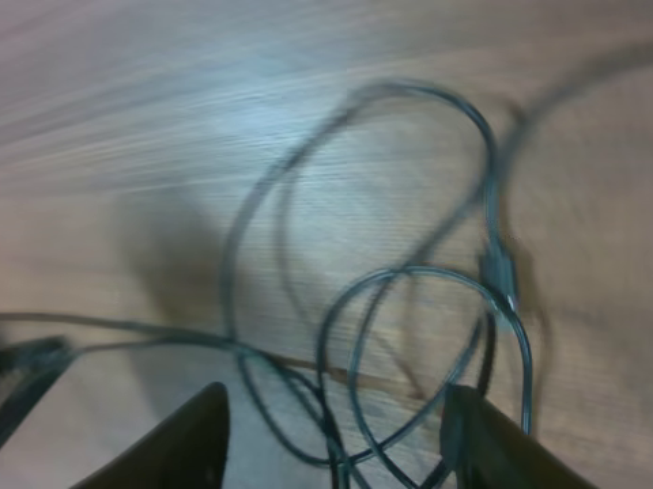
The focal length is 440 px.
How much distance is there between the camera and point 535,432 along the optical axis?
16.8 cm

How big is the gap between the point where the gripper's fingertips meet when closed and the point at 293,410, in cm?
14.0

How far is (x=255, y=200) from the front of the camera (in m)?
0.215

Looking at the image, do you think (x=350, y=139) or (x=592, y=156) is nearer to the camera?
(x=592, y=156)

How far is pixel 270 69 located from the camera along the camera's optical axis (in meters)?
0.200

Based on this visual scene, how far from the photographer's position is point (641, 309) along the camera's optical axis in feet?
0.475

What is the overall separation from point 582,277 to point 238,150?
0.519ft

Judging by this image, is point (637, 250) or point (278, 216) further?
point (278, 216)

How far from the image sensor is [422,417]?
19.1 centimetres

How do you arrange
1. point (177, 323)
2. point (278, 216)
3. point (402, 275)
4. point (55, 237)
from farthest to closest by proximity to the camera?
point (55, 237) > point (177, 323) > point (278, 216) > point (402, 275)

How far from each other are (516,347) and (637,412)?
1.76 inches

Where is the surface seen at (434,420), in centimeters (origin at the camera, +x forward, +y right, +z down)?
(18.8, 4.7, 7.6)

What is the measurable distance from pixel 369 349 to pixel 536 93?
123 mm

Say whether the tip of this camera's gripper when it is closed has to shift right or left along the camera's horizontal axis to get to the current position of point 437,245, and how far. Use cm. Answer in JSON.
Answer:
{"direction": "right", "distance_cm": 4.1}

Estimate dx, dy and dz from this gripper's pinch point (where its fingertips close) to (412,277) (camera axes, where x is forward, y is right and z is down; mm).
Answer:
(88, 33, -21)

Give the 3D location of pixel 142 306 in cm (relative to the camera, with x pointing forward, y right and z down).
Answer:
(26.8, -11.0, 3.7)

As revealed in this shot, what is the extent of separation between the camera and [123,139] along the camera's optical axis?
253 millimetres

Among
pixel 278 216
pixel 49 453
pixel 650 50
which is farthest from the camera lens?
pixel 49 453

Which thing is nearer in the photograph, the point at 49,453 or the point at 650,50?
the point at 650,50

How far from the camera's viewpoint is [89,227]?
0.922 feet

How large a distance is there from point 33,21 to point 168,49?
11.8 centimetres

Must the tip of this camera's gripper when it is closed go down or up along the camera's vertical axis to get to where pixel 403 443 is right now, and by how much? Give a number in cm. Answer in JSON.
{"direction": "down", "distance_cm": 5.5}

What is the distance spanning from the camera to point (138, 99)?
0.243 m

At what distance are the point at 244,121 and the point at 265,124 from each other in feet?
0.042

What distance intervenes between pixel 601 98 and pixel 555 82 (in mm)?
16

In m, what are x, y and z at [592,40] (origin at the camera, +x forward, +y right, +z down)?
(0.140, 0.087, -0.067)

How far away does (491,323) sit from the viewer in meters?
0.170
